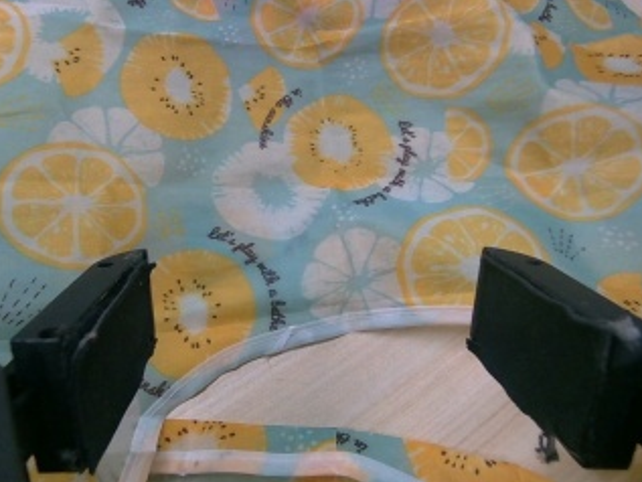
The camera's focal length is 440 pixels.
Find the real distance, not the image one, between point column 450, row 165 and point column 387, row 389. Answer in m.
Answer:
Straight line: 0.107 m.
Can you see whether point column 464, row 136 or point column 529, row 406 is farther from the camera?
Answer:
Farther: point column 464, row 136
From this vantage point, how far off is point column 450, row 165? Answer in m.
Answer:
That's 0.210 m.
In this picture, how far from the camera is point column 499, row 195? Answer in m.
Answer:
Roughly 0.203 m.
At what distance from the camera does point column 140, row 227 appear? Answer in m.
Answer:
It's roughly 0.183 m from the lens.
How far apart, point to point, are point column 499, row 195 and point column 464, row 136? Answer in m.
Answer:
I get 0.035 m.
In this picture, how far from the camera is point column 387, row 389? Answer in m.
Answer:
The camera is 0.161 m from point column 387, row 389.
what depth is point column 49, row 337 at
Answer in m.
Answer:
0.061 m from the camera.
